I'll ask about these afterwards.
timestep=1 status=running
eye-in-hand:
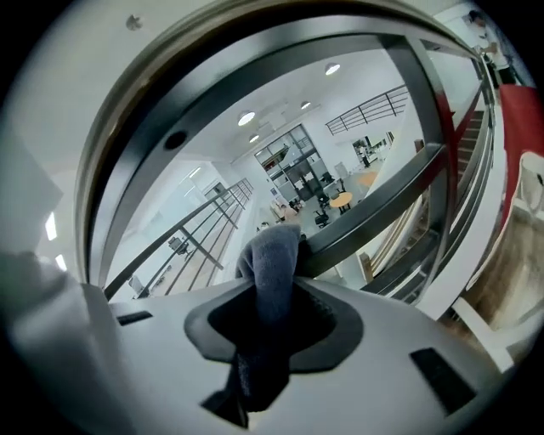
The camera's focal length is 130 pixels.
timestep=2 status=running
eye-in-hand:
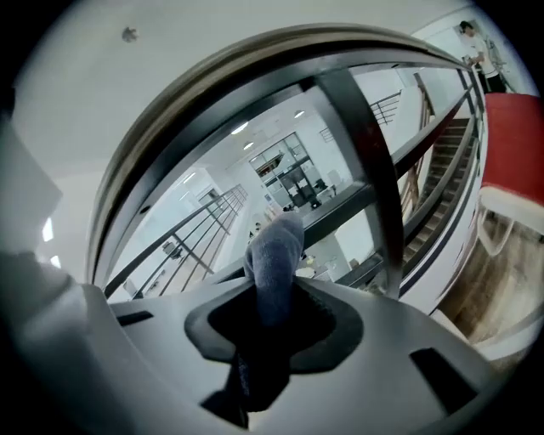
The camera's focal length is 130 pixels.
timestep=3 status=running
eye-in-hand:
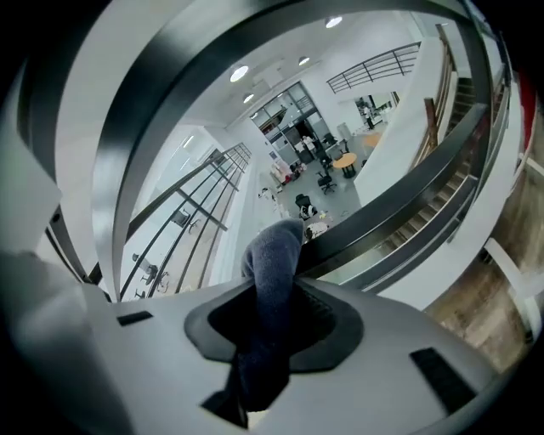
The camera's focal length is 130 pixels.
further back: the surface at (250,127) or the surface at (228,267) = the surface at (250,127)
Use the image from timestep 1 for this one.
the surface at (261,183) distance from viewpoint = 28.0 ft
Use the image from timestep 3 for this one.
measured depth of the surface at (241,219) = 6.0 ft
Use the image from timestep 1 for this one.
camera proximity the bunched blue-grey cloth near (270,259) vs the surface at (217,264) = the bunched blue-grey cloth near (270,259)
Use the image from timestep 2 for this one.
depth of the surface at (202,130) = 0.4 ft
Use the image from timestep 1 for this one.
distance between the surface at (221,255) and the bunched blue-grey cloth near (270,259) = 7.6 ft
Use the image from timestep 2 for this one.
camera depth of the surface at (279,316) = 0.3 ft
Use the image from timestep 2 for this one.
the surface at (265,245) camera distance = 0.4 ft
